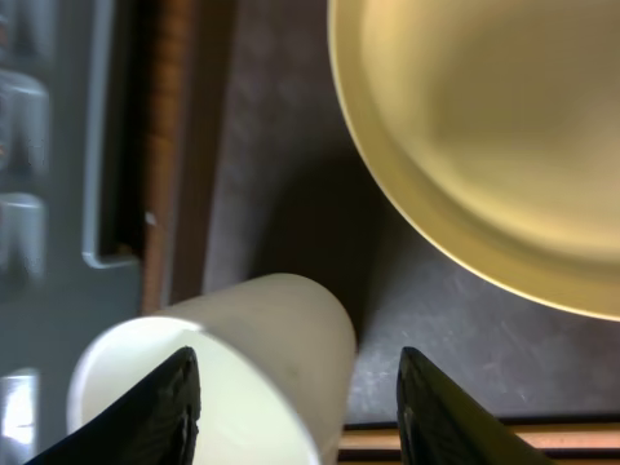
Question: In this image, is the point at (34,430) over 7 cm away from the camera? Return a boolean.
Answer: true

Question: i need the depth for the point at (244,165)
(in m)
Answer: 0.178 m

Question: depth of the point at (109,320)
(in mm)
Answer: 192 mm

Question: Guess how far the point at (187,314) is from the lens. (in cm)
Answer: 10.7 cm

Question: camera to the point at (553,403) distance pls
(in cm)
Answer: 15.7 cm

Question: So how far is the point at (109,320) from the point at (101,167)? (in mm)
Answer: 73 mm

